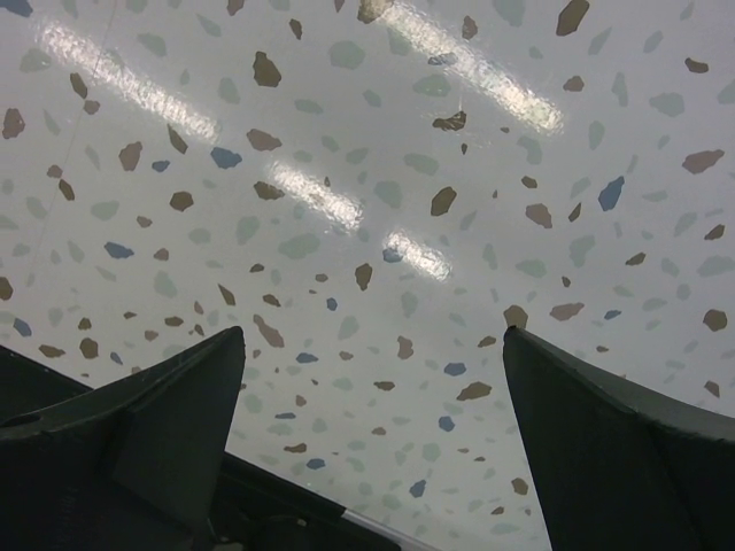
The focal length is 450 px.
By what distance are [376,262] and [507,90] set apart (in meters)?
0.13

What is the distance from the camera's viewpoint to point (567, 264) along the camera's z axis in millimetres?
295

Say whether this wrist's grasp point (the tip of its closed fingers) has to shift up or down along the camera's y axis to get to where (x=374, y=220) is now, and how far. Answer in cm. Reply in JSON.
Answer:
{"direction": "up", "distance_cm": 5.7}

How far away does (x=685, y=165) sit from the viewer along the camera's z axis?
0.27 meters

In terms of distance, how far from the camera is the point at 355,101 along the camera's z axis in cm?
26.0

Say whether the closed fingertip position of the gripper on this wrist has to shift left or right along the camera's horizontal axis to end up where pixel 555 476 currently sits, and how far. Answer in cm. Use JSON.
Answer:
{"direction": "right", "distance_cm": 4.4}

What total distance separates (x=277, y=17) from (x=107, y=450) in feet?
0.79

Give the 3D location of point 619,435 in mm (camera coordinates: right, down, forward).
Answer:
(43, 27, 79)

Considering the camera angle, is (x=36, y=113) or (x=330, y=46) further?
(x=36, y=113)

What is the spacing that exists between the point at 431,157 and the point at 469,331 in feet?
0.40

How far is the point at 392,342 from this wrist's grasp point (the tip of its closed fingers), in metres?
0.18

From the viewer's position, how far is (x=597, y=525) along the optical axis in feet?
0.28

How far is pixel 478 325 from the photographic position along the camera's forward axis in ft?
1.04

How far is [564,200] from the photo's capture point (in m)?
0.28

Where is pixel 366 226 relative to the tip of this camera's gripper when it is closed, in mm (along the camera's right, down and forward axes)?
(-5, -54, 141)

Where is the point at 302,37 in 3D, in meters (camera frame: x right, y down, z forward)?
(-0.041, -0.135, 0.247)

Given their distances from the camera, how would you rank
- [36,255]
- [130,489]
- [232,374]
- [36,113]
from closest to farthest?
1. [130,489]
2. [232,374]
3. [36,113]
4. [36,255]

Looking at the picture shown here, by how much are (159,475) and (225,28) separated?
0.24m

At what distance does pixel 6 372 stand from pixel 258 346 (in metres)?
0.20

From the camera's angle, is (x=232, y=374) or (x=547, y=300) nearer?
(x=232, y=374)

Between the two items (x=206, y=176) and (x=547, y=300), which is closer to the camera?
(x=206, y=176)

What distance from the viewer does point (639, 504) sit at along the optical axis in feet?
0.24

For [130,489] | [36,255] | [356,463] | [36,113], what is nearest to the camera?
[130,489]

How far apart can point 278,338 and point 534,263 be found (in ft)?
0.61

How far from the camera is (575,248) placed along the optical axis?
11.42 inches

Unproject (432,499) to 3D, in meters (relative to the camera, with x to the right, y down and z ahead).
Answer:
(0.048, 0.187, 0.387)

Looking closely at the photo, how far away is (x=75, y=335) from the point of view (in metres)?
0.33
